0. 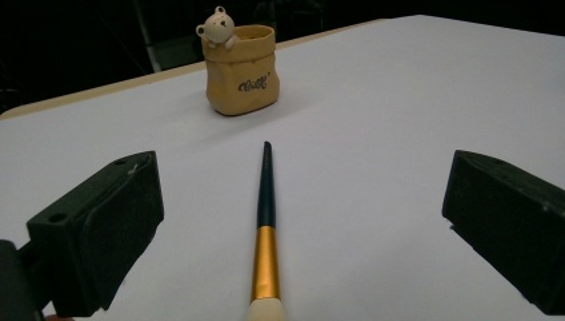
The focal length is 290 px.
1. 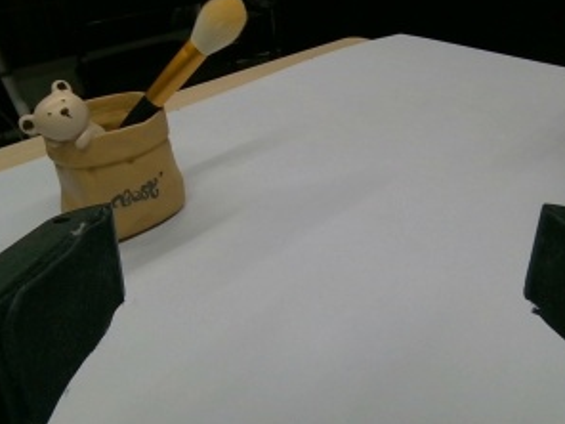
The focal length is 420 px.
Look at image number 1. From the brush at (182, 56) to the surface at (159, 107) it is 3.8 cm.
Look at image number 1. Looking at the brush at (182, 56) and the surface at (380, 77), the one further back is the surface at (380, 77).
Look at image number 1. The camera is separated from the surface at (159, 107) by 26.9 cm.
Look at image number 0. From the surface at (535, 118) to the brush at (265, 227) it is 28.9 cm.
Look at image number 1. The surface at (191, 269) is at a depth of 26.1 cm.
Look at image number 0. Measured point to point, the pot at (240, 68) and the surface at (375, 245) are 20.8 cm apart.
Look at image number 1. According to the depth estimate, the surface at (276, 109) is 44.5 cm from the camera.
